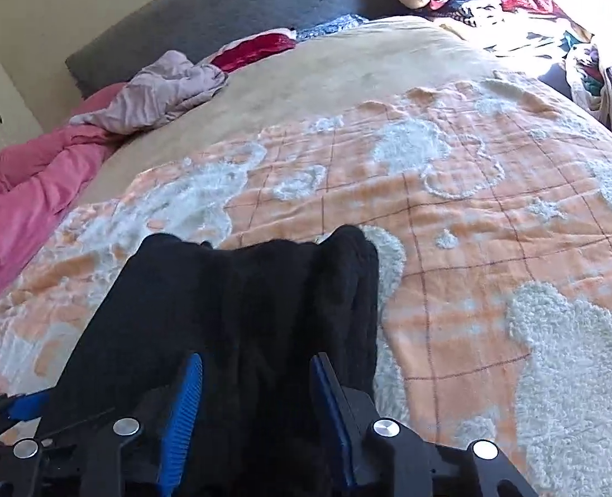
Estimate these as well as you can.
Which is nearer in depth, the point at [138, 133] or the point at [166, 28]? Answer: the point at [138, 133]
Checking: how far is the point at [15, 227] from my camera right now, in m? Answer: ~0.604 meters
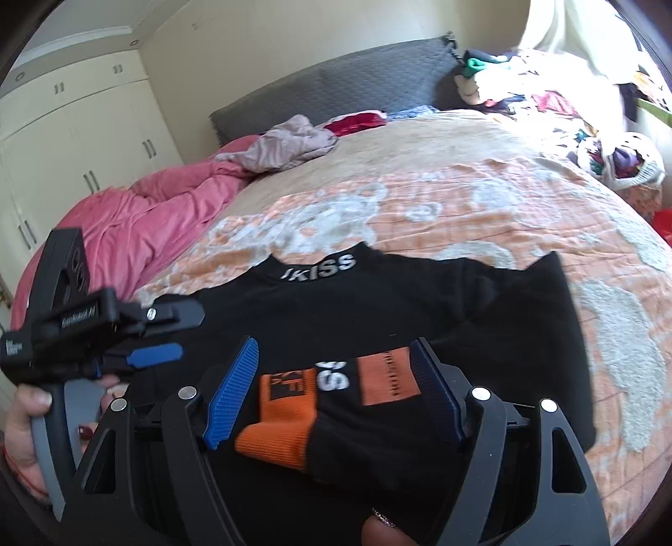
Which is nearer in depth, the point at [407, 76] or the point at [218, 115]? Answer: the point at [407, 76]
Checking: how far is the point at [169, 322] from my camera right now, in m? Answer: ~0.140 meters
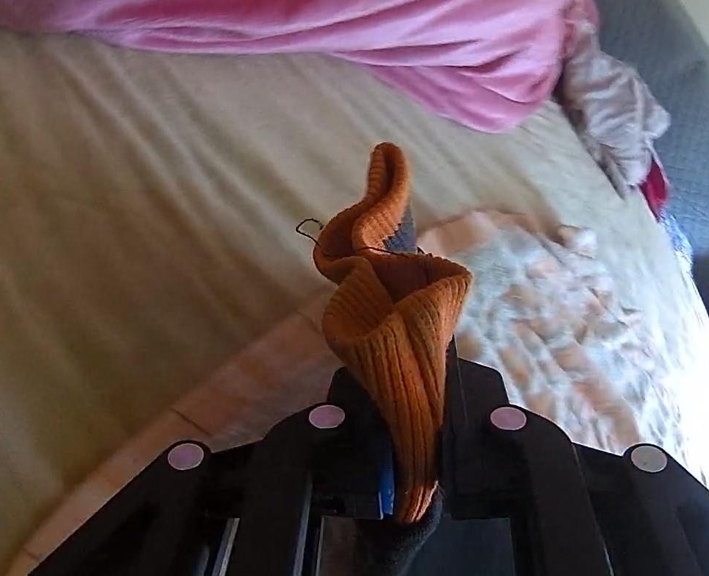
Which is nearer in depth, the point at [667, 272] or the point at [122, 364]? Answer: the point at [122, 364]
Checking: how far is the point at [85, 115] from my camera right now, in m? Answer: ~0.171 meters
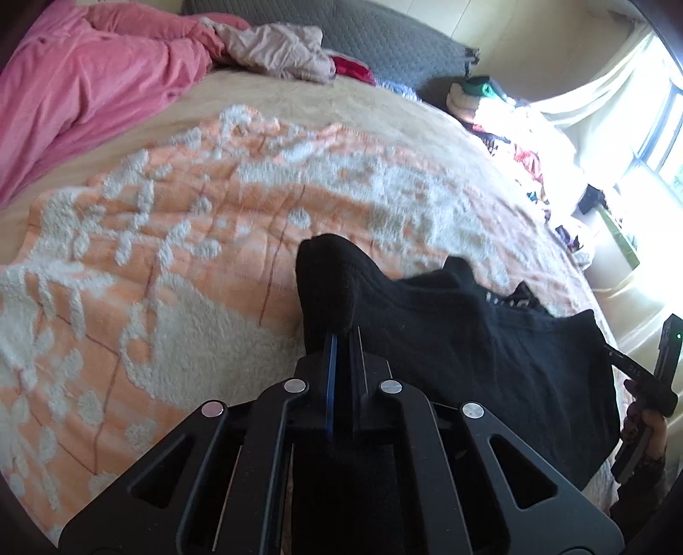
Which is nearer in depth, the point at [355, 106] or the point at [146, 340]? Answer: the point at [146, 340]
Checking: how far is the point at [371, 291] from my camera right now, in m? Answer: ~0.158 meters
